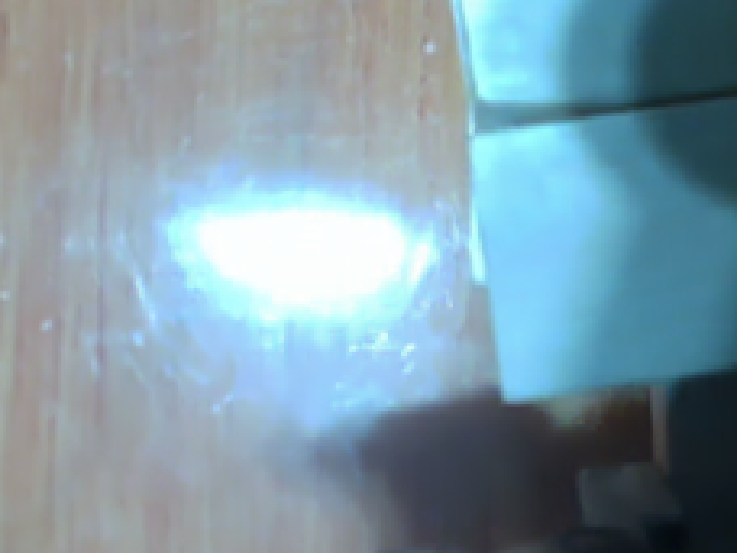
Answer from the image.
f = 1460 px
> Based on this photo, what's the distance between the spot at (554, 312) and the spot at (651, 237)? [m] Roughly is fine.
around 0.01 m
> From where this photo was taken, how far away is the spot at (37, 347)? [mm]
around 251 mm
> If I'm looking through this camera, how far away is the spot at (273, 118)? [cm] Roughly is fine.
around 25 cm
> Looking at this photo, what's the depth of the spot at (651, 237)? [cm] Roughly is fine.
around 13 cm
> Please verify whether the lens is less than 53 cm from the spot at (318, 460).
yes
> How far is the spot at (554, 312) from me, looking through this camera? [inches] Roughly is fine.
around 5 in
